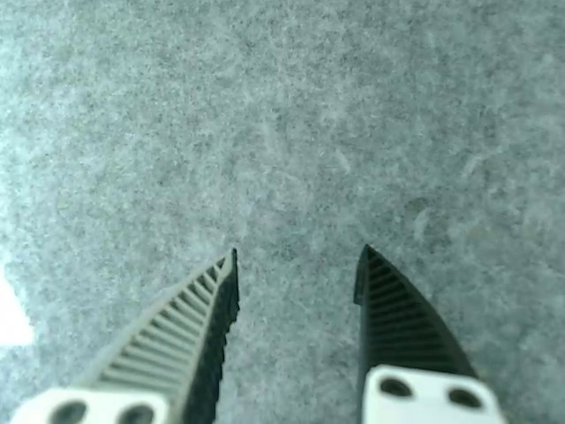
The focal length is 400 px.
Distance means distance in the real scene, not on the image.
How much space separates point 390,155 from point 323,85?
0.039 m

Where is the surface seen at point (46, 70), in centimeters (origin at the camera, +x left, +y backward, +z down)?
(9.4, -16.7, -5.7)

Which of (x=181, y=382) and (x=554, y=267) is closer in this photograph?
(x=181, y=382)

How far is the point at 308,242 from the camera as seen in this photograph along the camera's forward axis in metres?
0.154

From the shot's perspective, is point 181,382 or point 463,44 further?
point 463,44

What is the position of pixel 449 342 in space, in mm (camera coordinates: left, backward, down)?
(-39, -88, 29)

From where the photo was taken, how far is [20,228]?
0.159m

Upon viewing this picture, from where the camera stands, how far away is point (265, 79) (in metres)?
0.162

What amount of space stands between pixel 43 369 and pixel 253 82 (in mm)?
139

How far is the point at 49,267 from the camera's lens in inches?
6.19

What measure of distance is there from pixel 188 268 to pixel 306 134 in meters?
0.070

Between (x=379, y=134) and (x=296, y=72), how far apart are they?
42mm

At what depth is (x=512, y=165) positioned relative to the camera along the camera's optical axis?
15.4 centimetres

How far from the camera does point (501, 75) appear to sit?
0.518ft

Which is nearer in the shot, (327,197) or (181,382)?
(181,382)

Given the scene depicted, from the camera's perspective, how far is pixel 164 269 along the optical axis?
155 millimetres

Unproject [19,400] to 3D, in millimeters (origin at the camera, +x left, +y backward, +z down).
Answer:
(98, -155, 74)

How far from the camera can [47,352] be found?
15.5cm

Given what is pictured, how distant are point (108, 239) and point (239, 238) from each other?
5.1cm

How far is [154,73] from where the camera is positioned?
0.540 feet

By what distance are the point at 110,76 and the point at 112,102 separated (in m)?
0.012
